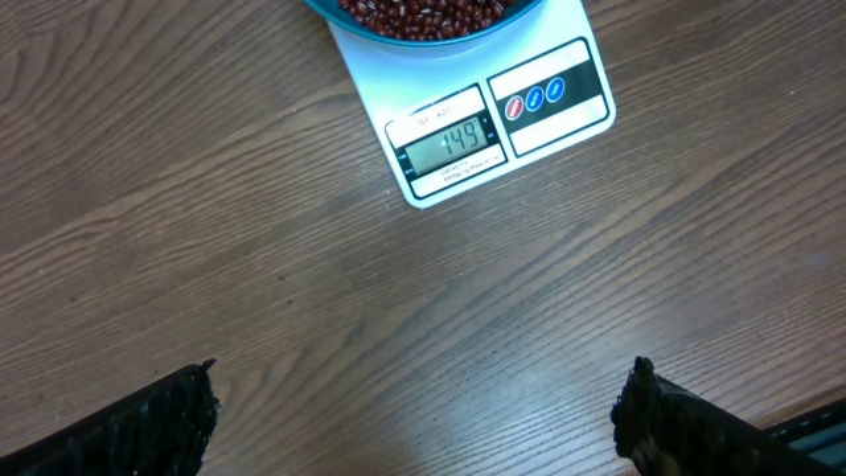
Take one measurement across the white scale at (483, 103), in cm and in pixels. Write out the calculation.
Physical size ≈ 15.2 cm
Edges: (371, 119), (588, 26)
Size in the image = √((588 − 371)² + (119 − 26)²) = 236 px
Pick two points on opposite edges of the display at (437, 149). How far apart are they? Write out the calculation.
Physical size ≈ 5.2 cm
Edges: (409, 161), (481, 131)
Size in the image = √((481 − 409)² + (161 − 131)²) = 78 px
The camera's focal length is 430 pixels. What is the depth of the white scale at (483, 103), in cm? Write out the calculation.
Distance from the camera = focal length × physical size ÷ size in the image = 430 × 15.2 ÷ 236 = 27.7 cm
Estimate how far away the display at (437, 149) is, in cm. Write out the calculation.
Distance from the camera = focal length × physical size ÷ size in the image = 430 × 5.2 ÷ 78 = 28.7 cm
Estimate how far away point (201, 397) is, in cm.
9.2
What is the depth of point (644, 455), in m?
0.09
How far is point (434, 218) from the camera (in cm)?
31.2
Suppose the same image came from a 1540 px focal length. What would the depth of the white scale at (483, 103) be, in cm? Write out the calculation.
Distance from the camera = focal length × physical size ÷ size in the image = 1540 × 15.2 ÷ 236 = 99.2 cm
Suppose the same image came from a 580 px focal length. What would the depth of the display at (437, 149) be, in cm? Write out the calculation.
Distance from the camera = focal length × physical size ÷ size in the image = 580 × 5.2 ÷ 78 = 38.7 cm
